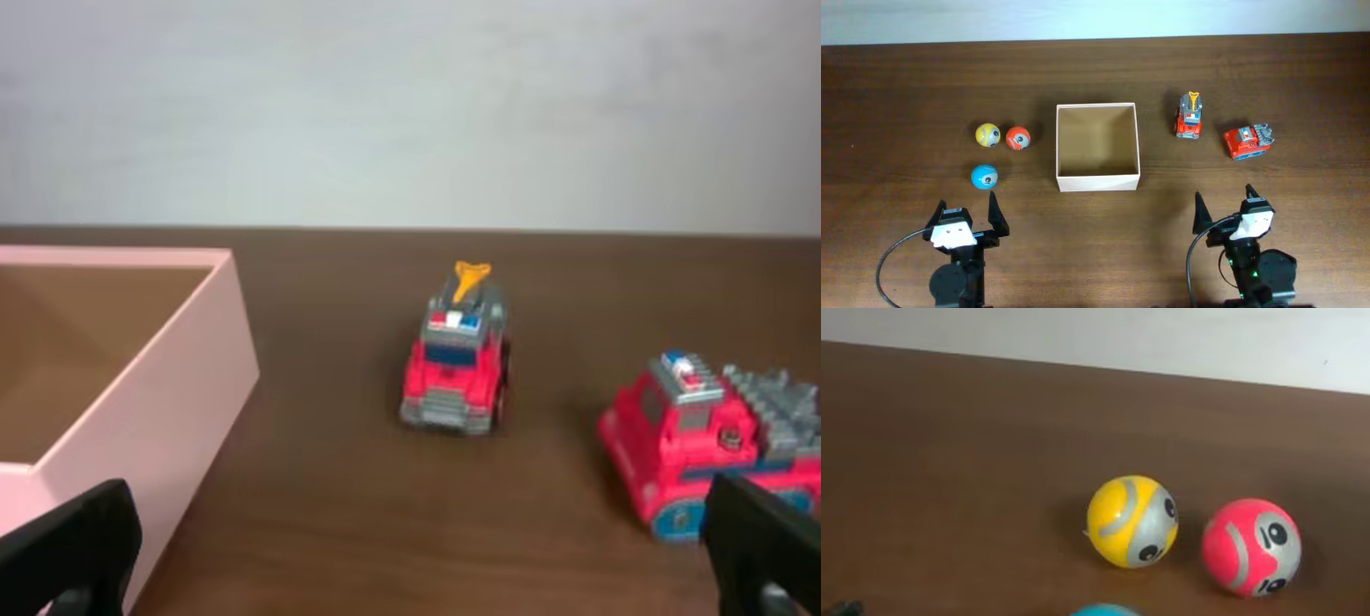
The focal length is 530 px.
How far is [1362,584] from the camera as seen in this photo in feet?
1.119

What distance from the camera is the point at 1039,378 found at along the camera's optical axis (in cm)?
61.8

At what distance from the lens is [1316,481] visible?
17.43 inches

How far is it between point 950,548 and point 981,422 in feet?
0.598

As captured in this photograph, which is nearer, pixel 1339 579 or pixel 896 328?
pixel 1339 579

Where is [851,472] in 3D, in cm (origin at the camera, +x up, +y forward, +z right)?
(-0.8, 44.8, -20.1)

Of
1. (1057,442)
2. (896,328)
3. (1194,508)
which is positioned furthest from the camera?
(896,328)

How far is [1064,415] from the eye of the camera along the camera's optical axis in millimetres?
538

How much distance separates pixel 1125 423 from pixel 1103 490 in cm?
19.7

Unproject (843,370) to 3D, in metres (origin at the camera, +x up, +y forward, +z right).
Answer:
(0.107, 0.626, -0.292)

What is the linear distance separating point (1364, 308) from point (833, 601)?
56.7 centimetres

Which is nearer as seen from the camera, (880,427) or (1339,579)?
(1339,579)

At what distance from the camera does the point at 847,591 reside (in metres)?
0.336

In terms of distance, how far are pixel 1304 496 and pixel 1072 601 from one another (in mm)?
216

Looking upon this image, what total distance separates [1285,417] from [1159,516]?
0.281 m

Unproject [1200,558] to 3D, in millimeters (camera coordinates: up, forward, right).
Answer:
(-66, 361, 72)

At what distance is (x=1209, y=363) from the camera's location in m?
0.624

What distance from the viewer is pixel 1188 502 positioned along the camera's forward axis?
0.414m

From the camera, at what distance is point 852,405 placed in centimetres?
54.9

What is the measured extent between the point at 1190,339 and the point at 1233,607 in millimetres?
374

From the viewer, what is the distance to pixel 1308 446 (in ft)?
1.621

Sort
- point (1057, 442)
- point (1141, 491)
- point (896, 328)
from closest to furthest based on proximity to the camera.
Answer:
point (1141, 491) → point (1057, 442) → point (896, 328)
